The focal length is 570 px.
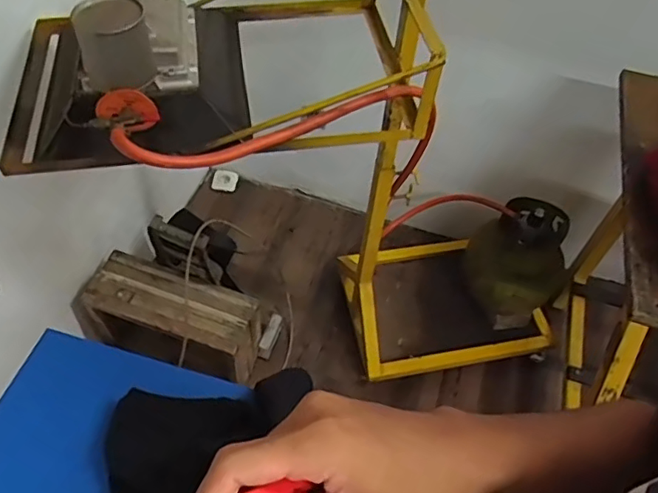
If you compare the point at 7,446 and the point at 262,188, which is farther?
the point at 262,188

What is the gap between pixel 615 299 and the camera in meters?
1.62

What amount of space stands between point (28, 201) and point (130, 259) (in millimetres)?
277

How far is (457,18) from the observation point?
3.804 feet

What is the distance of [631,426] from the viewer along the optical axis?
0.39 metres

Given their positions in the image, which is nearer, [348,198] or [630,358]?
[630,358]

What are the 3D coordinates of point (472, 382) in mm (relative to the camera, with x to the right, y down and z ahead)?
(417, 397, 1680)

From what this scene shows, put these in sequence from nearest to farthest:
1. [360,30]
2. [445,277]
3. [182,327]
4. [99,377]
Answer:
[99,377] < [360,30] < [182,327] < [445,277]

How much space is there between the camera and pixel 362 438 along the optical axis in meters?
0.26

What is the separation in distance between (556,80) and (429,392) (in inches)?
35.66

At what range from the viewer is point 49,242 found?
133.7 centimetres

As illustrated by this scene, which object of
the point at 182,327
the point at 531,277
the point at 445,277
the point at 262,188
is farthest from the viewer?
the point at 262,188

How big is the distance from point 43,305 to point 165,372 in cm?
70.4

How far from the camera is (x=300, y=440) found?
25.4 centimetres

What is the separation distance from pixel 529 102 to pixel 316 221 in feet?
2.78

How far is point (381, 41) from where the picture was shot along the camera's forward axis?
102.3cm

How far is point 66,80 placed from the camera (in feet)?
3.18

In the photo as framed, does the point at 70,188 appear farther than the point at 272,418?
Yes

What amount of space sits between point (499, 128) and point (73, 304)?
1.19 meters

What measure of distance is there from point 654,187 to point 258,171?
1283 millimetres

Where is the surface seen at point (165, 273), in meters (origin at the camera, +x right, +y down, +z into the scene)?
(-0.402, 0.066, 1.414)

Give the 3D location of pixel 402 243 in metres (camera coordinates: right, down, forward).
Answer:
(0.239, -0.011, 1.880)

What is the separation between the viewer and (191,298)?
1377 millimetres
